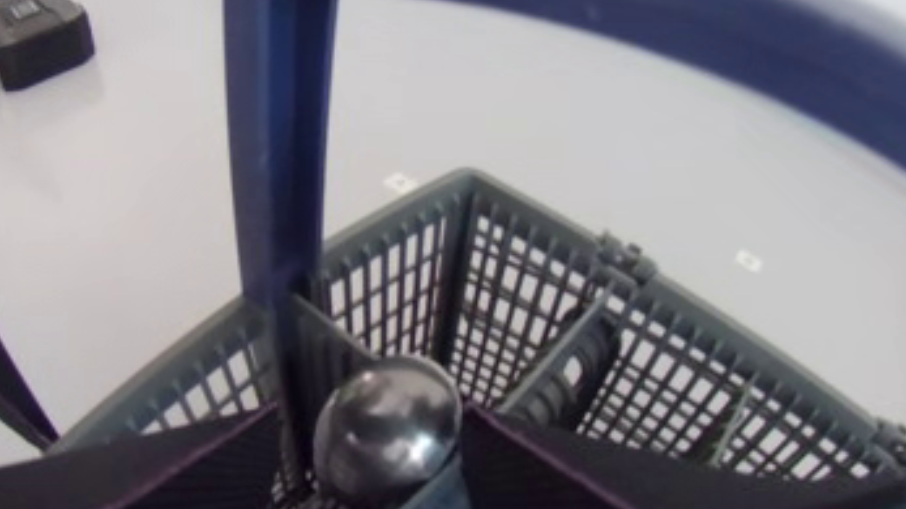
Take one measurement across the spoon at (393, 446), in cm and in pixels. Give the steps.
Physical size: about 3.2 cm
Opposite edges: (357, 374), (414, 488)
Size in pixels = sqrt((414 - 357)^2 + (488 - 374)^2) = 127 px
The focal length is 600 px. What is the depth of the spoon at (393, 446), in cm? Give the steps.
Depth = focal length * physical size / size in pixels = 600 * 3.2 / 127 = 15.1 cm
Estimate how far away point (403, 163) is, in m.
0.39
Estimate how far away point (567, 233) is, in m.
0.19
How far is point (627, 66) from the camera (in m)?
0.52
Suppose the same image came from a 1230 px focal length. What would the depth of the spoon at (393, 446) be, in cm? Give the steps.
Depth = focal length * physical size / size in pixels = 1230 * 3.2 / 127 = 31.0 cm
